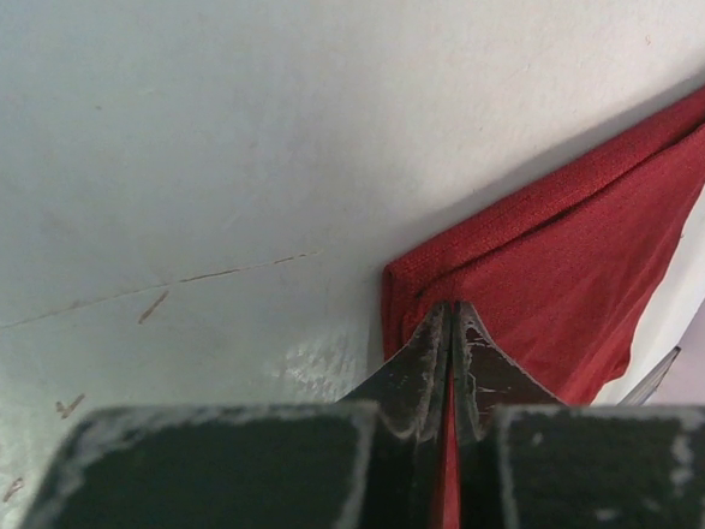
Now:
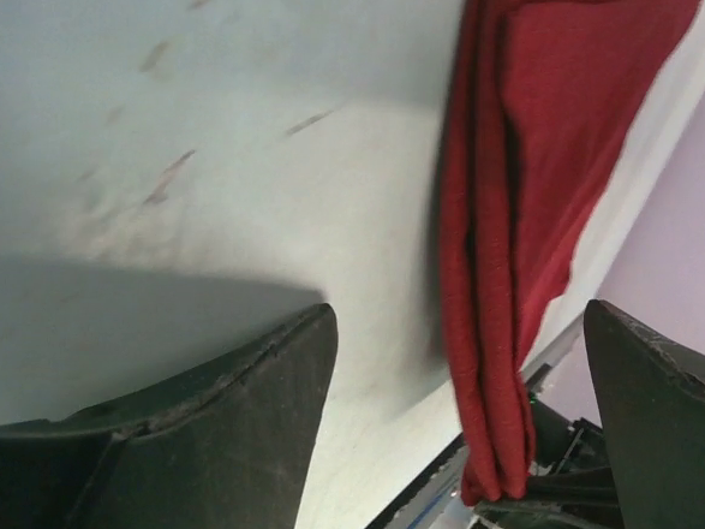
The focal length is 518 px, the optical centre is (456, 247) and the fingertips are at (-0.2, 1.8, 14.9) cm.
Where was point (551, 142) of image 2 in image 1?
[550, 315]
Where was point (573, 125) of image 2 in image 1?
[578, 289]
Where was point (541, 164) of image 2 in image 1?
[541, 332]
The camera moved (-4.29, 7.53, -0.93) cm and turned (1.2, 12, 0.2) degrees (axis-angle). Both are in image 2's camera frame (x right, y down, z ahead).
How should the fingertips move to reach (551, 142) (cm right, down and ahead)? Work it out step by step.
Same point in image 1: (550, 315)
Lens distortion: small
Without the rotation = (550, 315) rotated by (-1.2, -12, -0.2) degrees = (441, 325)
Parallax in y = 325 - 142 = 183 px
Pixels from centre = 325 - 247 = 78 px
Depth = (focal length · move down - pixels from centre · move ahead) / parallax = (518 · 7.53 - 78 · (-0.93)) / 183 = (3900.54 - (-72.54)) / 183 = 3973.08 / 183 = 21.7 cm
Right of the camera = (x - centre x) · depth / focal length = (551 - 456) · 21.7 / 518 = 4.0 cm
Down from the camera = (y - centre y) · depth / focal length = (142 - 247) · 21.7 / 518 = -4.4 cm
From the fingertips = (right, down, depth) - fingertips = (4.0, -4.4, 21.7) - (-0.2, 1.8, 14.9) = (4.2, -6.2, 6.8) cm
Between the fingers? no
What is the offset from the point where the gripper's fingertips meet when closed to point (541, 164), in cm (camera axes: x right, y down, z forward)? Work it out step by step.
Same point in image 1: (541, 332)
Lens distortion: small
Without the rotation = (541, 332) rotated by (-1.2, -12, -0.2) degrees = (432, 342)
Parallax in y = 342 - 164 = 178 px
Pixels from centre = 342 - 247 = 95 px
Depth = (focal length · move down - pixels from centre · move ahead) / parallax = (518 · 7.53 - 95 · (-0.93)) / 178 = (3900.54 - (-88.35)) / 178 = 3988.89 / 178 = 22.4 cm
Right of the camera = (x - centre x) · depth / focal length = (541 - 456) · 22.4 / 518 = 3.7 cm
Down from the camera = (y - centre y) · depth / focal length = (164 - 247) · 22.4 / 518 = -3.6 cm
From the fingertips = (right, down, depth) - fingertips = (3.7, -3.6, 22.4) - (-0.2, 1.8, 14.9) = (3.9, -5.4, 7.5) cm
Between the fingers? no
